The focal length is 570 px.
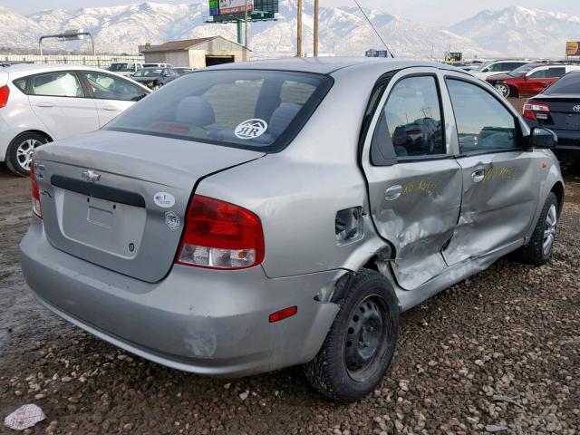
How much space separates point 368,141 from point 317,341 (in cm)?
99

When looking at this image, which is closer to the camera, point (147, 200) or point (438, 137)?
point (147, 200)

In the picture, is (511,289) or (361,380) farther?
(511,289)

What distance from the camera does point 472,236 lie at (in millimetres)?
3715

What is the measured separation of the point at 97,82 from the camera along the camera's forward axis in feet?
28.3

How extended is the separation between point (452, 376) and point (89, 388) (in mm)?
1880

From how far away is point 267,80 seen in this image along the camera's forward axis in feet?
10.2

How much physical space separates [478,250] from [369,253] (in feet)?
4.54

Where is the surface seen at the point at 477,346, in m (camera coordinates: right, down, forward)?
(1.11, 0.77, 3.40)

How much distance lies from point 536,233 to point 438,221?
170cm

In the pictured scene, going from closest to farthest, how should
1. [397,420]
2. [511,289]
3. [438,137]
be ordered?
[397,420]
[438,137]
[511,289]

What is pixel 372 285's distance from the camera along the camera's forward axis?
2693 millimetres

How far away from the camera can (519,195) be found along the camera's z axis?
4.12m

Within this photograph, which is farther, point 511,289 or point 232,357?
point 511,289

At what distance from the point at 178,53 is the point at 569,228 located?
2228 inches

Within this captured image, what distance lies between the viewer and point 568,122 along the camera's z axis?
786 centimetres

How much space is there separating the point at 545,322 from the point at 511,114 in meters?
1.50

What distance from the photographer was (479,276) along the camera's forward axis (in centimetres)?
456

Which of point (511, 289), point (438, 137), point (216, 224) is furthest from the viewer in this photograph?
point (511, 289)

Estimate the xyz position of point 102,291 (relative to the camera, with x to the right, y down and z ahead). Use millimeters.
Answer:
(-793, 313, 2432)

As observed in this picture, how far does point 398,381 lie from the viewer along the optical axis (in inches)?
118

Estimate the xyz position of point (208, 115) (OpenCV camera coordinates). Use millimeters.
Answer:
(-419, -527, 2965)

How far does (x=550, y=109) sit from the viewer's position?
26.4 feet
